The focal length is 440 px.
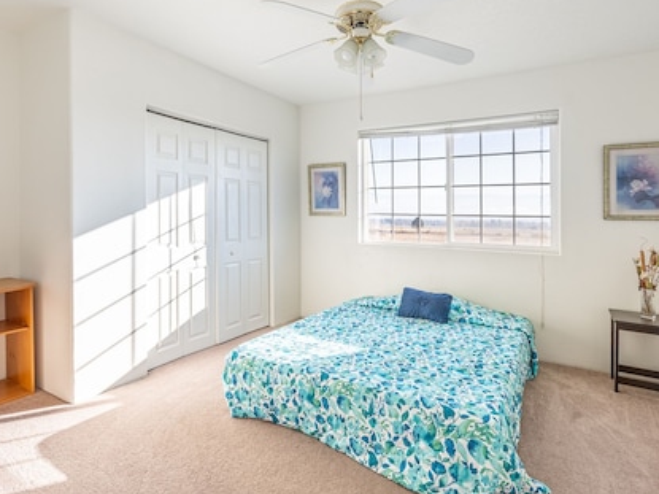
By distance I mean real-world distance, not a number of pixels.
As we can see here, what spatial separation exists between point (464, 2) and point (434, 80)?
1.48 metres

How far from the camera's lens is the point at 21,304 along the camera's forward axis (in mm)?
3001

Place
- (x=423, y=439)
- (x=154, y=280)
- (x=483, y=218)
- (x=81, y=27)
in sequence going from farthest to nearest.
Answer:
(x=483, y=218) > (x=154, y=280) > (x=81, y=27) > (x=423, y=439)

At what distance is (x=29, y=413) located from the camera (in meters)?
2.71

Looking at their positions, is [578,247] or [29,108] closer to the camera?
[29,108]

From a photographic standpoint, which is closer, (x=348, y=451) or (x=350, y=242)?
(x=348, y=451)

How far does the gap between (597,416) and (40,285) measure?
3.84m

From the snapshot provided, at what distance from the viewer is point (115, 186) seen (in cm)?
306

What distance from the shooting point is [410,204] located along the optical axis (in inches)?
180

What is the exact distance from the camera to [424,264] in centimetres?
444

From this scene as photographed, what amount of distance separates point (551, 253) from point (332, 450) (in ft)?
8.60

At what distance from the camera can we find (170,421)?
2703 millimetres

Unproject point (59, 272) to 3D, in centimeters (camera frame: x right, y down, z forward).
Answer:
(-184, 17, 287)

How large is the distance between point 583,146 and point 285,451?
3.34 metres

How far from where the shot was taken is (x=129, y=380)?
10.7 ft

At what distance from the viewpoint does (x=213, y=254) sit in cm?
406

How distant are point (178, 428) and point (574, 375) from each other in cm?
304

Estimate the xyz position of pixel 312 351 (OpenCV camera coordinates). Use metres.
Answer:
(-0.13, 0.69, 2.93)

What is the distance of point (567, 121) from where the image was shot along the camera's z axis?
3.77 m

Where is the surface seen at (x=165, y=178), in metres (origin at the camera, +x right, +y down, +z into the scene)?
(-1.38, -0.58, 3.54)

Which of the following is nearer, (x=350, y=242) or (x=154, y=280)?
(x=154, y=280)

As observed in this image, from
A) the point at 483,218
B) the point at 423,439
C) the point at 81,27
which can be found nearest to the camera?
the point at 423,439

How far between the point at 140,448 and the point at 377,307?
2386 mm
